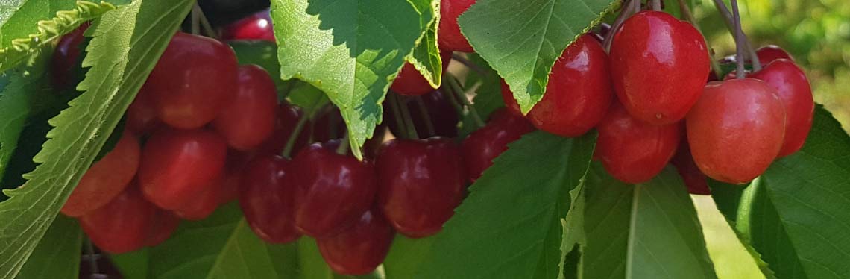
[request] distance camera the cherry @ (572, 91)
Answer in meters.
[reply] about 0.299 meters
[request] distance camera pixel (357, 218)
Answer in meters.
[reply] about 0.363 meters
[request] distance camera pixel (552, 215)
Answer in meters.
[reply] about 0.312 meters
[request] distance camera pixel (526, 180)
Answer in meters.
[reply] about 0.323 meters
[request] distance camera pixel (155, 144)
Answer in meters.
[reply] about 0.326 meters
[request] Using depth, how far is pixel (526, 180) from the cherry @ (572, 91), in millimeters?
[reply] about 33 millimeters
